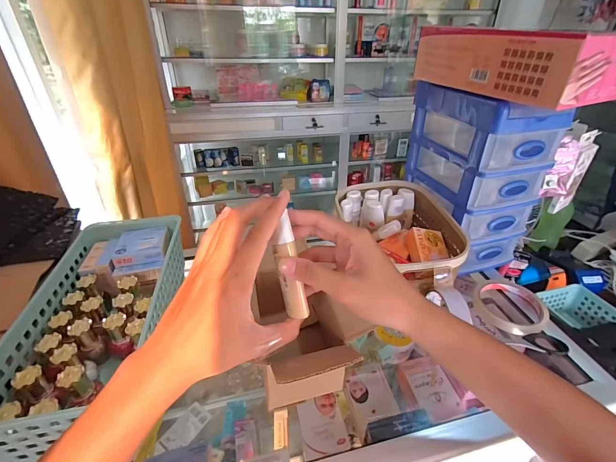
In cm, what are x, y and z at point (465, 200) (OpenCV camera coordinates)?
(22.6, -4.4, 43.5)

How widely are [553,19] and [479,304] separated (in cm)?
261.3

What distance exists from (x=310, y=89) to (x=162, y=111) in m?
0.806

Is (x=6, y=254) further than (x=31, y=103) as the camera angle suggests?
No

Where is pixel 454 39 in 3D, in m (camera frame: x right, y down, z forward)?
(0.186, -0.242, 0.378)

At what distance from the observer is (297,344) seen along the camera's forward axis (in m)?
0.392

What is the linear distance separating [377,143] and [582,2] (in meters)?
1.455

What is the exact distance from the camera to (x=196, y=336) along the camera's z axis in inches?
8.86

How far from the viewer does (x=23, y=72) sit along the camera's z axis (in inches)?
35.54

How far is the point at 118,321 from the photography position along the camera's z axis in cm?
36.4

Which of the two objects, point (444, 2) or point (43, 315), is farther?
point (444, 2)

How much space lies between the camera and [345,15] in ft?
4.878

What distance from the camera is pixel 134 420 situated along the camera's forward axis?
21.0 centimetres

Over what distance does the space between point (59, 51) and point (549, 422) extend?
1.200m

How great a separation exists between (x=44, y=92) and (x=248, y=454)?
1163 millimetres

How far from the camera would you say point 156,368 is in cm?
22.2

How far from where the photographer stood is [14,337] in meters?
0.324

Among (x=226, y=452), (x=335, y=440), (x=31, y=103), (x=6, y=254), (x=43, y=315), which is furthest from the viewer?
(x=31, y=103)

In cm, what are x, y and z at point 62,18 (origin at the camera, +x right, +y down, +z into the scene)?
(-62.3, -54.2, 78.9)

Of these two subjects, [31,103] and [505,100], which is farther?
[31,103]

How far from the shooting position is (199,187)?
179.7 cm

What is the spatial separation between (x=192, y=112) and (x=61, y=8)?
88.9 centimetres

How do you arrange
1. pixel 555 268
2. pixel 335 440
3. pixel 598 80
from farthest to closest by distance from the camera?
pixel 555 268 > pixel 335 440 > pixel 598 80
